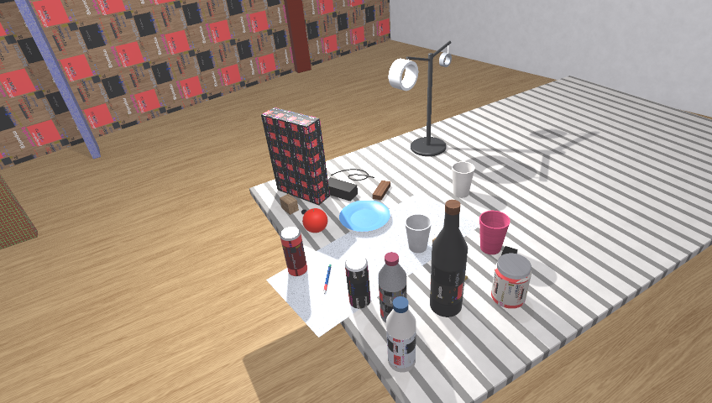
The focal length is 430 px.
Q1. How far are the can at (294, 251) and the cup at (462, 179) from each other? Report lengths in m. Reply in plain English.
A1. ~0.57 m

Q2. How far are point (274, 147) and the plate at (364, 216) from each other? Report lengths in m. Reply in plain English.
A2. ~0.36 m

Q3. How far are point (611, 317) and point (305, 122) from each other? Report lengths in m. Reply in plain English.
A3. ~1.43 m

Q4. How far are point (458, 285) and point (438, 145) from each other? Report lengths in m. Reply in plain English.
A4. ~0.80 m

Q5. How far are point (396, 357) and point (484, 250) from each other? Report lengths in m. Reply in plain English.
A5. ~0.43 m

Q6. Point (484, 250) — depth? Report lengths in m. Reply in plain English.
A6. It's about 1.17 m away.

